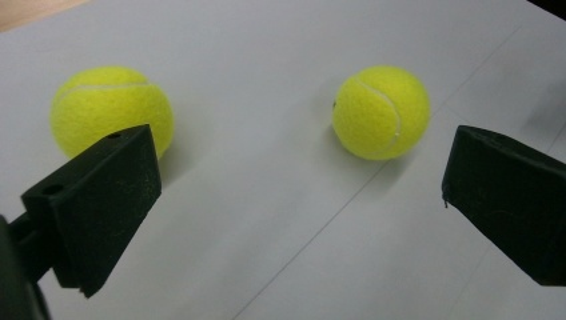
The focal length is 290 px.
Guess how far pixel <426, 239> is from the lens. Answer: About 20.1 centimeters.
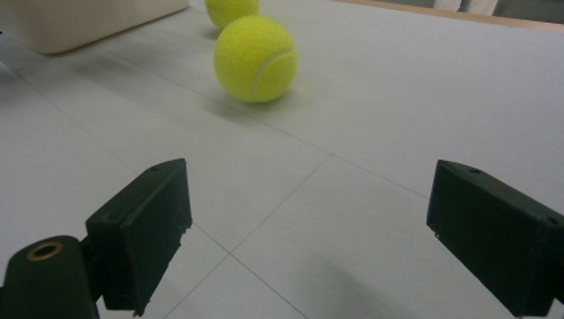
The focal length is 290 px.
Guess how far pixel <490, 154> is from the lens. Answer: About 18.5 centimeters.
